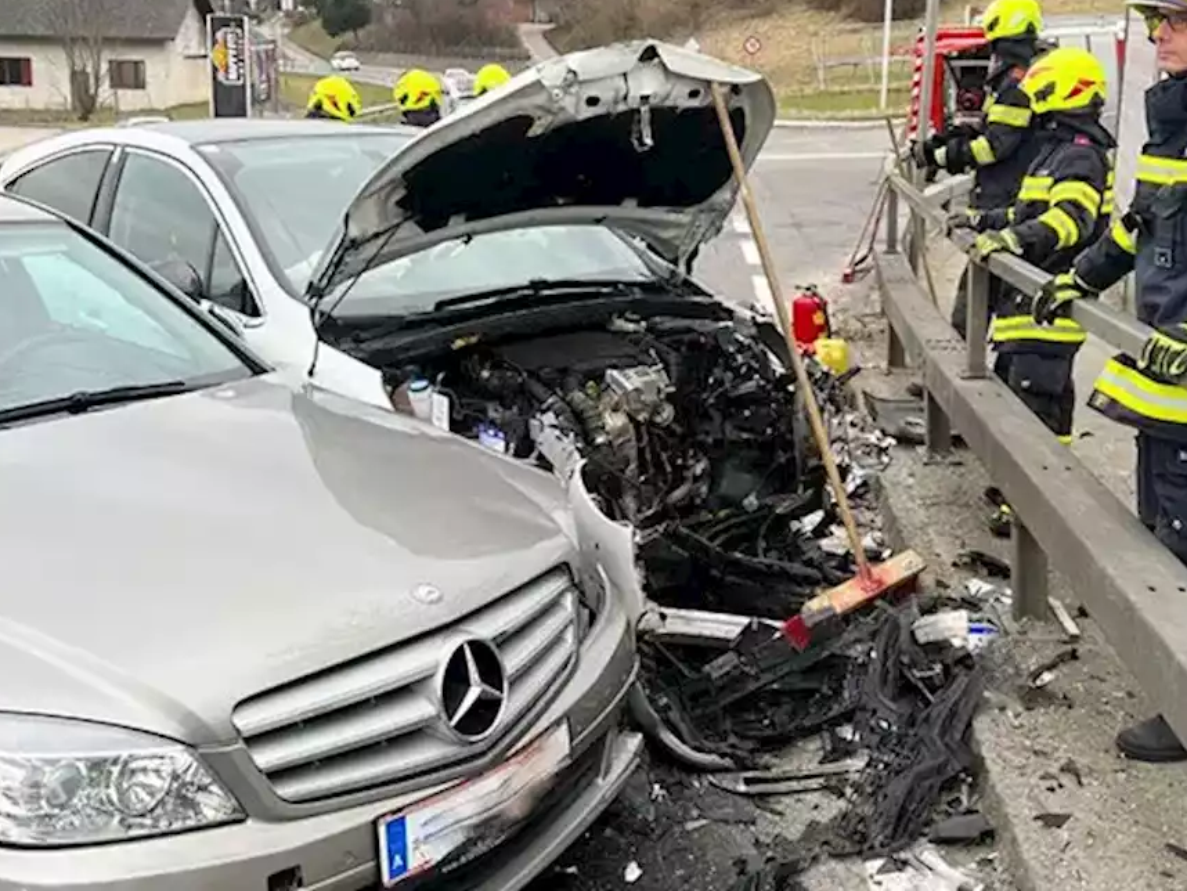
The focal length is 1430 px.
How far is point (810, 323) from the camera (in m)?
8.023
